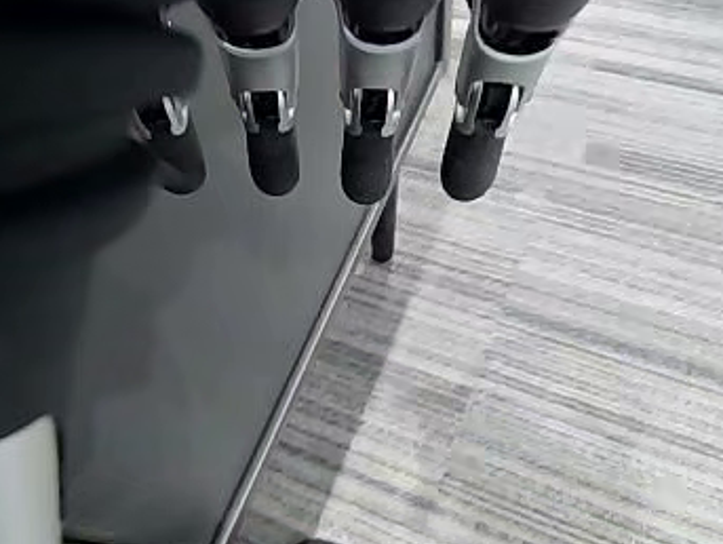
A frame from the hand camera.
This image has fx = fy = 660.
Q1. In this image, is point (36, 298) over 5 centimetres away from the camera? Answer yes or no.
A1. Yes

Q2. Is point (28, 262) nearer the camera than point (559, 262) is? Answer yes or no.
A2. Yes

Q3. From the camera's point of view, is point (114, 211) more than 12 centimetres away? Answer yes or no.
A3. No

Q4. Give me the range from the camera to point (698, 351). Don't use digits.
A4. Sixty-six centimetres

Q5. Estimate the distance from the camera to point (350, 325). Don't use digits.
A5. Seventy centimetres

Q6. Given 120 centimetres, is point (563, 490) nearer the camera than that? Answer yes or no.
A6. Yes

